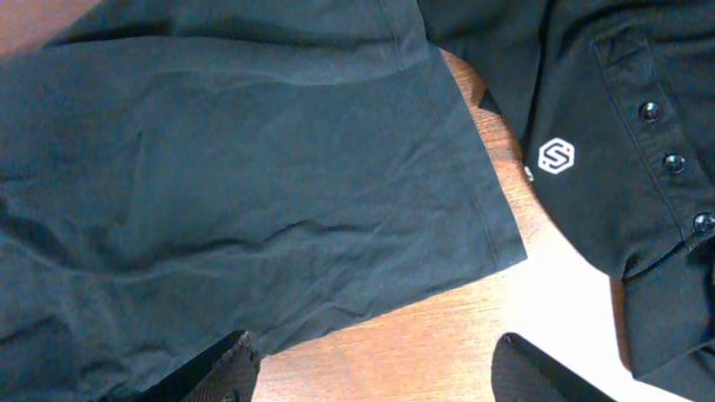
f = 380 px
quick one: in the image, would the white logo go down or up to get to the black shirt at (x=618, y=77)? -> up
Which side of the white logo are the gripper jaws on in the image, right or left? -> left
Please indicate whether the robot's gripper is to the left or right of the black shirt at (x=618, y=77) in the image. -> left
